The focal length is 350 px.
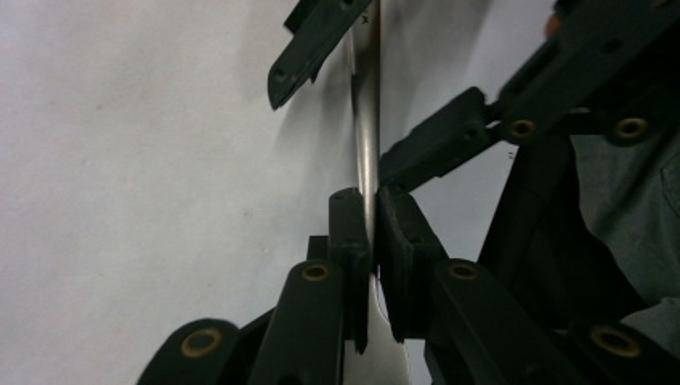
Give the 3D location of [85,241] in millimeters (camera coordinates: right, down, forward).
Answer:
(-77, 15, 105)

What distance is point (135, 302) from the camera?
0.351ft

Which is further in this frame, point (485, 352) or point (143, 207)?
point (143, 207)

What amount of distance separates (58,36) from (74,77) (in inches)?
0.53

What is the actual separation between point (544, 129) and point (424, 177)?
3.5 centimetres

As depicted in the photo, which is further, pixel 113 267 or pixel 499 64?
pixel 499 64

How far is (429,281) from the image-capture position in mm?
70

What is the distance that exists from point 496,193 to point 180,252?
11.8cm

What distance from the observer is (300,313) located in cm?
5.6

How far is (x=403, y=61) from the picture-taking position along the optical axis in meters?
0.131

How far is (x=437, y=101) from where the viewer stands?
13.3cm

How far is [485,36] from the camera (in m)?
0.140

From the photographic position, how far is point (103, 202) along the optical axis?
10.6 cm

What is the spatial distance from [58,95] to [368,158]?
0.096m

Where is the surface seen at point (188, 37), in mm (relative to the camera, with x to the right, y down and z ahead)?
(-50, -51, 114)

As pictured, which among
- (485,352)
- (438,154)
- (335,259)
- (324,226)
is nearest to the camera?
(485,352)

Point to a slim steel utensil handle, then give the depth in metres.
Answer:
(366,105), 0.098 metres

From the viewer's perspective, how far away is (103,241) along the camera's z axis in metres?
0.106
